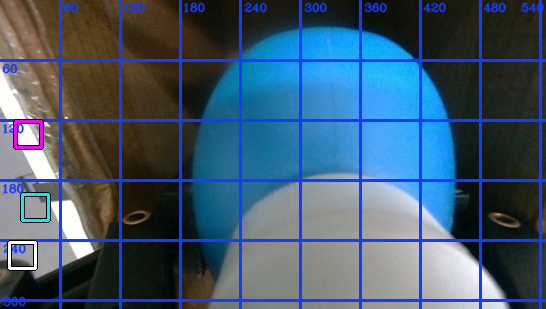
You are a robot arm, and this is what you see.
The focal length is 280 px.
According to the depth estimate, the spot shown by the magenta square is 25.2 cm from the camera.
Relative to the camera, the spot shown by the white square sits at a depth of 33.0 cm.
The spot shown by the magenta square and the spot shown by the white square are 17.6 cm apart.
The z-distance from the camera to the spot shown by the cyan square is 30.1 cm.
